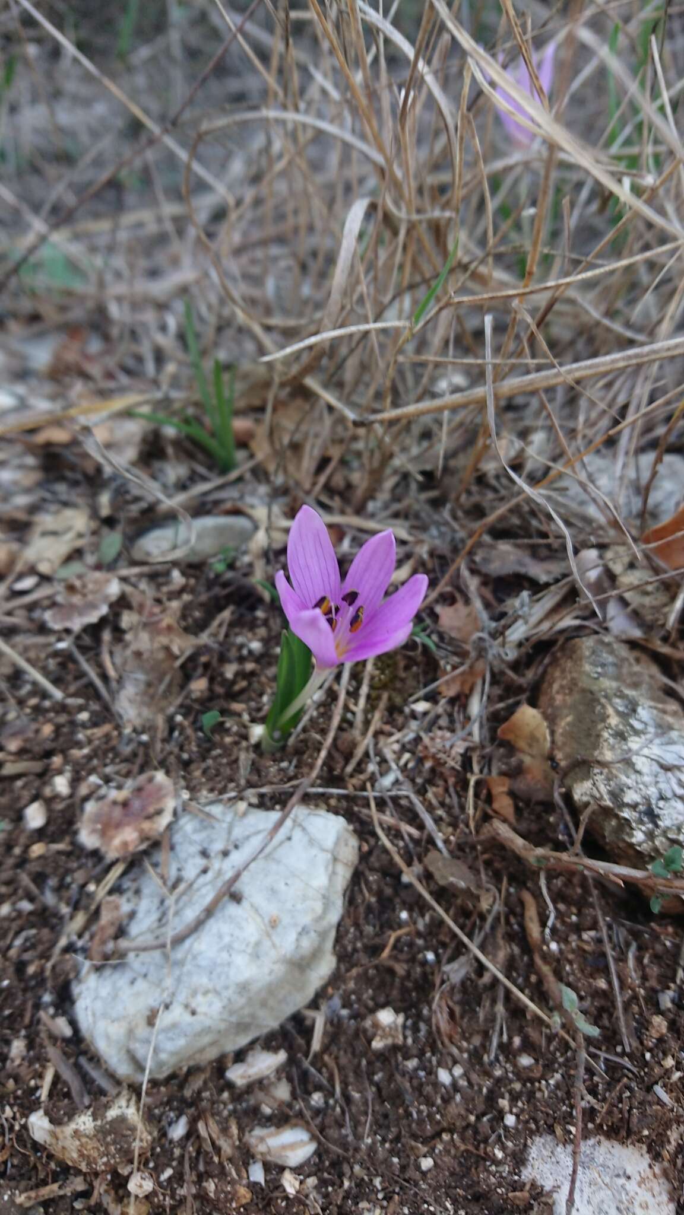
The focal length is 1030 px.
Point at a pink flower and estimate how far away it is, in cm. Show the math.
Position in the image: (346, 600)
Edges: (287, 541), (402, 644)
Apparent span = √((402 - 287)² + (644 - 541)²) = 154 px
True span ≈ 4.1 cm
Distance = focal length · true span / apparent span = 1030 · 4.1 / 154 = 27.4 cm
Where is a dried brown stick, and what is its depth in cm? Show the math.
Position in the image: (255, 855)
Edges: (116, 957), (350, 668)
Apparent span = √((350 - 116)² + (957 - 668)²) = 372 px
True span ≈ 10.1 cm
Distance = focal length · true span / apparent span = 1030 · 10.1 / 372 = 28.0 cm
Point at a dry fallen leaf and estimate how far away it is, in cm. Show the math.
Position in the image: (149, 664)
Edges: (138, 728), (160, 605)
Apparent span = √((160 - 138)² + (728 - 605)²) = 125 px
True span ≈ 4.0 cm
Distance = focal length · true span / apparent span = 1030 · 4.0 / 125 = 33.0 cm
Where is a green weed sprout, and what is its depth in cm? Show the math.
Position in the image: (211, 402)
Edges: (185, 301), (222, 471)
Apparent span = √((222 - 185)² + (471 - 301)²) = 174 px
True span ≈ 6.2 cm
Distance = focal length · true span / apparent span = 1030 · 6.2 / 174 = 36.7 cm
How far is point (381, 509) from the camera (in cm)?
36.4
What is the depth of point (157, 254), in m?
0.50
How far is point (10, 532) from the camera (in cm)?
35.9
